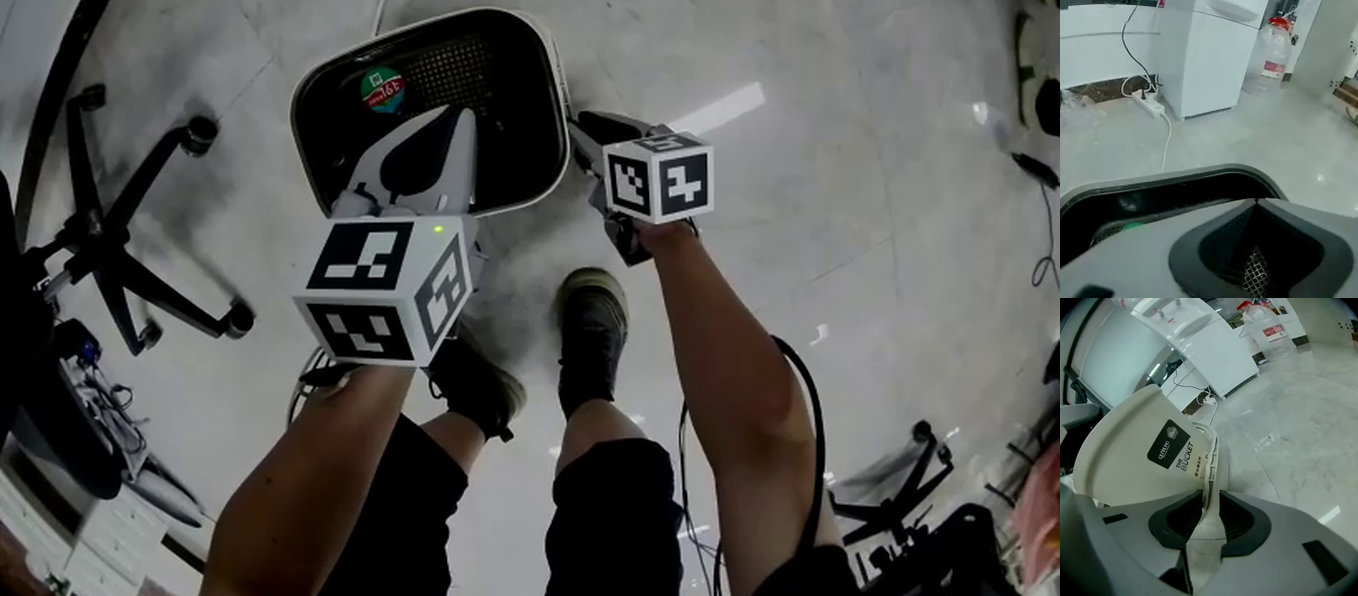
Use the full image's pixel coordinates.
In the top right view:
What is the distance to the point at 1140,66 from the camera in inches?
25.01

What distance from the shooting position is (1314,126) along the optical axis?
755 mm

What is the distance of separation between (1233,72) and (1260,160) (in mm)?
377

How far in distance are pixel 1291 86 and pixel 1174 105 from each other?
1.242m

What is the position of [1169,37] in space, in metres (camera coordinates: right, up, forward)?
(-0.173, 0.404, 0.495)

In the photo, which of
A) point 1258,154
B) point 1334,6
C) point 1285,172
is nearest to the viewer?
point 1285,172

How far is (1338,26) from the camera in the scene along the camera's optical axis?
76.6 centimetres

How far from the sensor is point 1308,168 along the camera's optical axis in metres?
0.513

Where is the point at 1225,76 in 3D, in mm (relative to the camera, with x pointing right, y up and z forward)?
(57, 292, 575)

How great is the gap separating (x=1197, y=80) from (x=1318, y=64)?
4.482 feet

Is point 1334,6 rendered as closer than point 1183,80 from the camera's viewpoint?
No

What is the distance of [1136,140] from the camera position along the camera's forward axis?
533mm

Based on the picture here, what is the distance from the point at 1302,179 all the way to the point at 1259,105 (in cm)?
52.8

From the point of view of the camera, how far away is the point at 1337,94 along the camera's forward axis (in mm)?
1453

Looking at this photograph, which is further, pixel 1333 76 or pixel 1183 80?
pixel 1333 76

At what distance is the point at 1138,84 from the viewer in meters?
0.688

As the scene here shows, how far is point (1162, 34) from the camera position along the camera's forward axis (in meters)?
0.544
